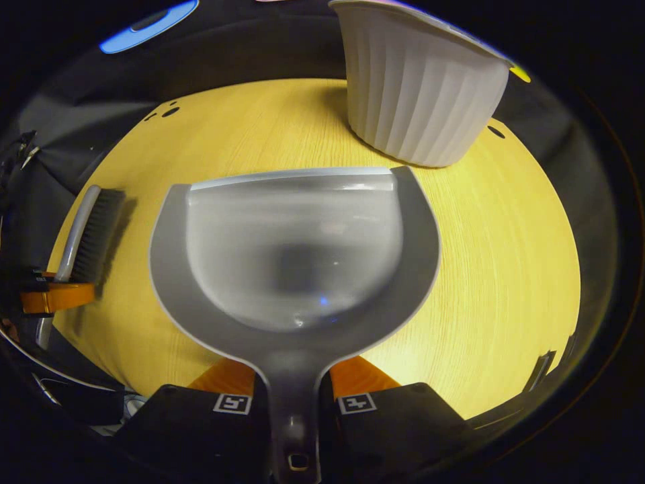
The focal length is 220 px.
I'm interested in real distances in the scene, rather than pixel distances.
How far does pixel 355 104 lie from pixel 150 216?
0.30 m

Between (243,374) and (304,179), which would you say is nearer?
(243,374)

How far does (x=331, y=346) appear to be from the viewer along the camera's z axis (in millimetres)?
117

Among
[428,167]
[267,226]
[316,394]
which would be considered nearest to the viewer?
[316,394]

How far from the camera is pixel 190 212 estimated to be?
0.15 meters

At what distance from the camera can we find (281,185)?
15.9 centimetres

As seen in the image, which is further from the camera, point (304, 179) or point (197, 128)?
point (197, 128)

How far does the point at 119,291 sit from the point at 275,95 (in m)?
0.47

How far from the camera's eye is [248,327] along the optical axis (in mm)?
132

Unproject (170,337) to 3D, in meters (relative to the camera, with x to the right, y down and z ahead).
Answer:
(-0.139, 0.104, 0.146)

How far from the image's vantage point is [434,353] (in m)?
0.14

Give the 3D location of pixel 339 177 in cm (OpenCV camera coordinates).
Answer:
(1.4, -5.6, 15.9)

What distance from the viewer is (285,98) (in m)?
0.32

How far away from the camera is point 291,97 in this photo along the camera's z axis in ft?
1.05

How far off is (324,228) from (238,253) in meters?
0.07

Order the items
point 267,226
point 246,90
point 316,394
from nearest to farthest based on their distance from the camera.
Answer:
point 316,394, point 267,226, point 246,90

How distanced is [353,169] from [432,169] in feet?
0.46

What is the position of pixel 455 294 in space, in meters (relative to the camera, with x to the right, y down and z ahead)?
(0.125, 0.052, 0.165)

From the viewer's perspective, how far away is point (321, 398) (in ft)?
0.24

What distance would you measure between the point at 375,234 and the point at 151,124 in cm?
59.0

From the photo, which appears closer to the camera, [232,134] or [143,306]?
[143,306]

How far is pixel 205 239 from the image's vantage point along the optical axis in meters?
0.15

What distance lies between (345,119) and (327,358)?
1.100 feet
